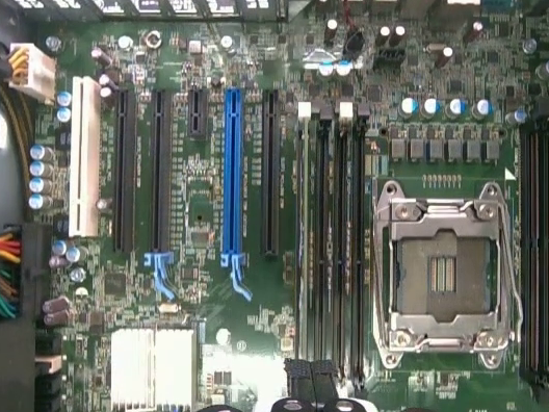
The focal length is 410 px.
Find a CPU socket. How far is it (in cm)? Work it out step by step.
Location: (446, 297)
Opposite edges: (448, 200), (448, 352)
Span in the image = 352 − 200 = 152 px
Actual span ≈ 8.4 cm
Depth = focal length × actual span / span in the image = 410 × 8.4 / 152 = 22.7 cm
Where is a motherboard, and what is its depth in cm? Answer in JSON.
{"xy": [360, 187], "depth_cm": 23.2}
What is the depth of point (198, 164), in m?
0.235
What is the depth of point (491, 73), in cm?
23.4
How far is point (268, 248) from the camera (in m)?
0.230
